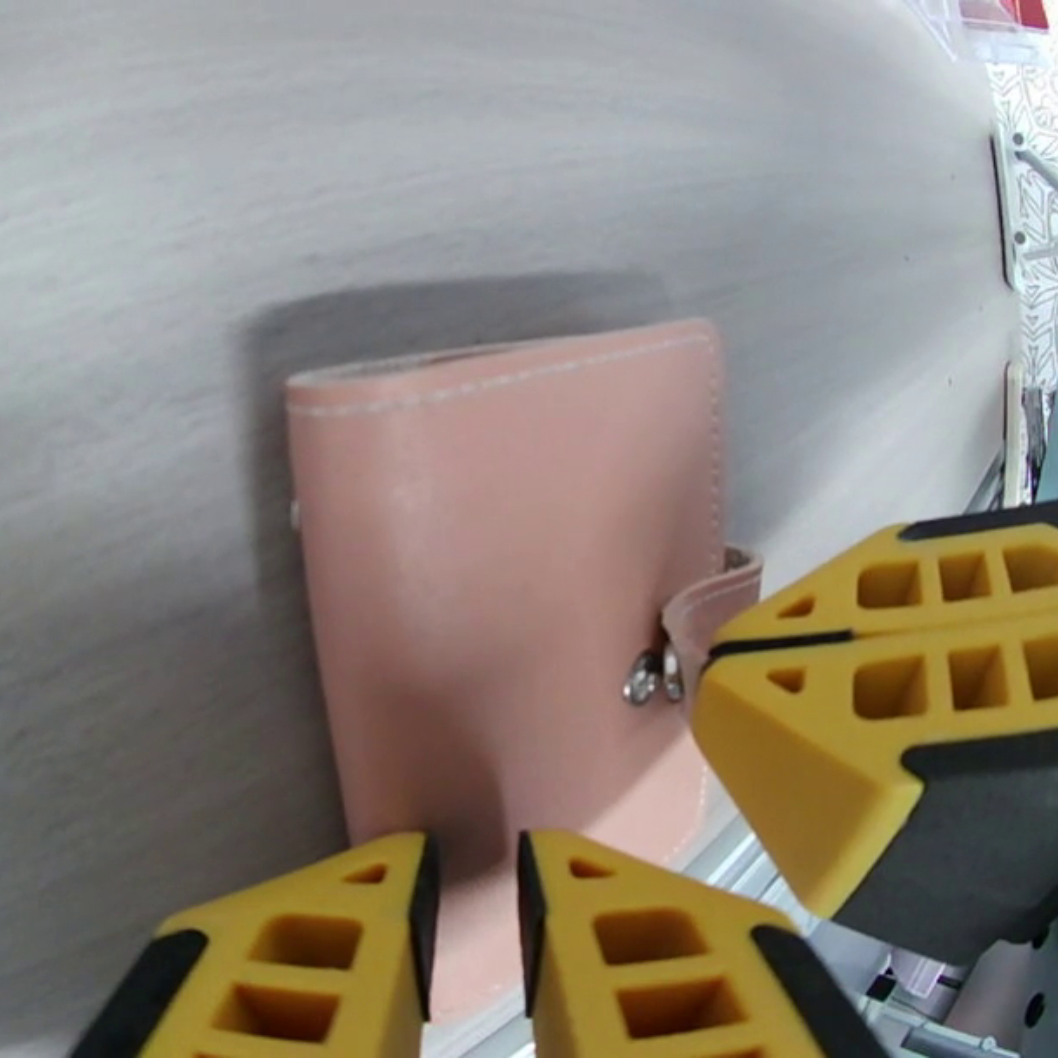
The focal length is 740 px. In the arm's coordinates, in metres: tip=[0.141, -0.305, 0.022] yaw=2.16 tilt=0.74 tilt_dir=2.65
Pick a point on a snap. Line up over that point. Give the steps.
Snap: at (646, 676)
Where the gripper would land: (462, 864)
Offset right in the image ≈ 0.035 m
Offset up in the image ≈ 0.021 m
Image right, in the arm's axes = (cos(yaw), sin(yaw)) = (cos(2.16), sin(2.16)) = (-0.556, 0.831)
Image up, in the arm's axes = (-sin(yaw), cos(yaw)) = (-0.831, -0.556)
Move = offset right × image right + offset up × image up = 0.035 × (-0.556, 0.831) + 0.021 × (-0.831, -0.556) = (-0.037, 0.017) m
New position = tip + move = (0.141, -0.305) + (-0.037, 0.017) = (0.104, -0.288) m
Length of the move = √((-0.037)² + 0.017²) = 0.041 m
Lined up before moving (within 0.02 m)? 0.041 ≥ 0.02, so no
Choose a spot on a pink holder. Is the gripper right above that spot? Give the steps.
Pink holder: at (498, 559)
Where the gripper would land: (462, 864)
Offset right in the image ≈ 0.003 m
Offset up in the image ≈ 0.044 m
Image right, in the arm's axes = (cos(yaw), sin(yaw)) = (cos(2.16), sin(2.16)) = (-0.556, 0.831)
Image up, in the arm's axes = (-sin(yaw), cos(yaw)) = (-0.831, -0.556)
Move = offset right × image right + offset up × image up = 0.003 × (-0.556, 0.831) + 0.044 × (-0.831, -0.556) = (-0.038, -0.022) m
New position = tip + move = (0.141, -0.305) + (-0.038, -0.022) = (0.103, -0.327) m
Length of the move = √((-0.038)² + (-0.022)²) = 0.044 m
Lined up (within 0.02 m)? 0.044 ≥ 0.02, so no
